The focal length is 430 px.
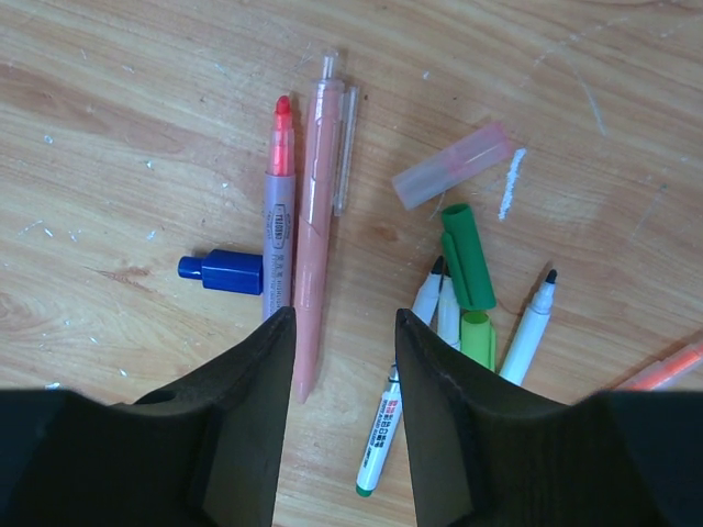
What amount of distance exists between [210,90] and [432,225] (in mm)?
92

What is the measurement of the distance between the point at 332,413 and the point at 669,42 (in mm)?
190

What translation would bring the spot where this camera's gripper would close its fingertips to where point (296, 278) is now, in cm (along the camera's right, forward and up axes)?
(-1.4, 2.0, 1.3)

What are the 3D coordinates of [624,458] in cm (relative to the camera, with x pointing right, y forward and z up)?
(2.1, 3.3, -1.5)

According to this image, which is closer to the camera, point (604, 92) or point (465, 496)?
point (465, 496)

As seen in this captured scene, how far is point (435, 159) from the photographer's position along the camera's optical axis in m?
0.143

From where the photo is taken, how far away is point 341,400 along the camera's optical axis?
201mm

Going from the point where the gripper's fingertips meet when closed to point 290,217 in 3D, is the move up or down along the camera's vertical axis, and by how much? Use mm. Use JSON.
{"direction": "up", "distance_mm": 35}

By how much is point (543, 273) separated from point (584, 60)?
0.244ft

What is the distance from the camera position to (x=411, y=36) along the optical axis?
0.133 metres

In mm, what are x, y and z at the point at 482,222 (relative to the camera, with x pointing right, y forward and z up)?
(49, 157, 14)

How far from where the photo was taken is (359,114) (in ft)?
0.476

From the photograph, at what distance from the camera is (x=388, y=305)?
17.6 centimetres

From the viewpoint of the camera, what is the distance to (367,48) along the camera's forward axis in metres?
0.136

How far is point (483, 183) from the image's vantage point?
0.494ft

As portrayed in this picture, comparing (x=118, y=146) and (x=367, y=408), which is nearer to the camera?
(x=118, y=146)

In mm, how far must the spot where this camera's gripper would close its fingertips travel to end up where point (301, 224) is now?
36

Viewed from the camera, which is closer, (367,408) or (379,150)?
(379,150)

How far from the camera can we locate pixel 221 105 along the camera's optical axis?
148mm

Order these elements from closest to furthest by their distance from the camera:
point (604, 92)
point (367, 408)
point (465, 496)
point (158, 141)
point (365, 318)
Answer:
point (465, 496)
point (604, 92)
point (158, 141)
point (365, 318)
point (367, 408)

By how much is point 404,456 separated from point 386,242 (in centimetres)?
11.6

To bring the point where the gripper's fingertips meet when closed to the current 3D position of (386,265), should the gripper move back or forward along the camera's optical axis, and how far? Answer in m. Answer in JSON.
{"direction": "forward", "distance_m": 0.019}

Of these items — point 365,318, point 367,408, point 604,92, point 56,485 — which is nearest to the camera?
point 56,485

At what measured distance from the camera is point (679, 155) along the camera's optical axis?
0.460 feet

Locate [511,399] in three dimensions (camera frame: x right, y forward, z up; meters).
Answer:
(0.028, 0.073, -0.024)

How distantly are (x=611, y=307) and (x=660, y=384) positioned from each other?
1.60 inches
